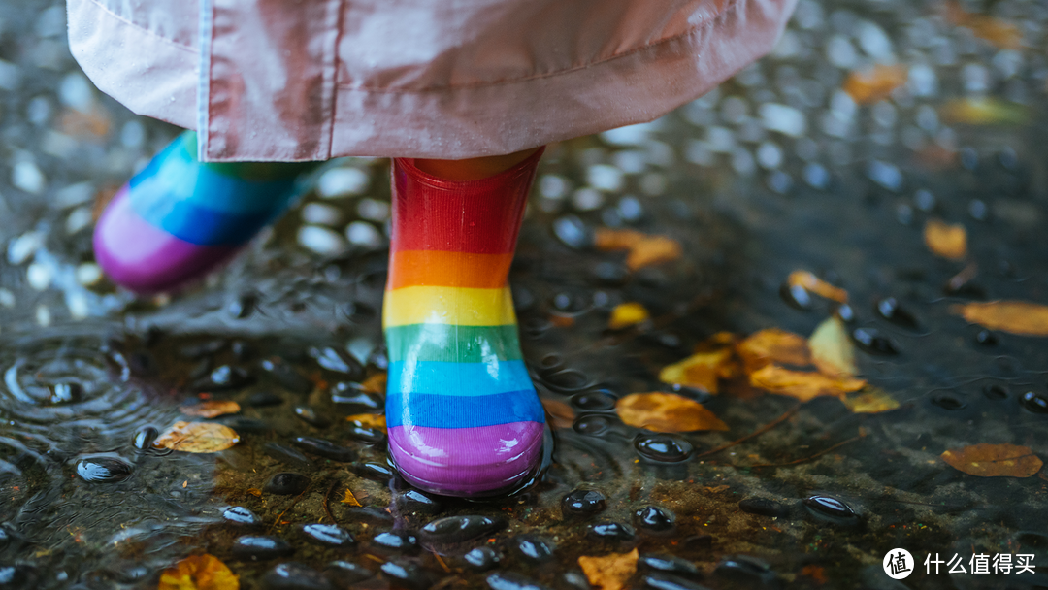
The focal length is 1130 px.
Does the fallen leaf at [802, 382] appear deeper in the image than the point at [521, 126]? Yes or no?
yes
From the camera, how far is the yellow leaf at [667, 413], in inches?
Its depth is about 26.4 inches.
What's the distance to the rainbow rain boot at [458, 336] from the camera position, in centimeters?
It's roughly 62.8 centimeters from the lens.
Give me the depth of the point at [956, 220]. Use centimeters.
It's 85.5 centimeters away.
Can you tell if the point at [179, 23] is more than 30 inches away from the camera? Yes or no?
no
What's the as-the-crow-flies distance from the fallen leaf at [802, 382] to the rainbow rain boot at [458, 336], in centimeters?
Approximately 22.2 centimeters.
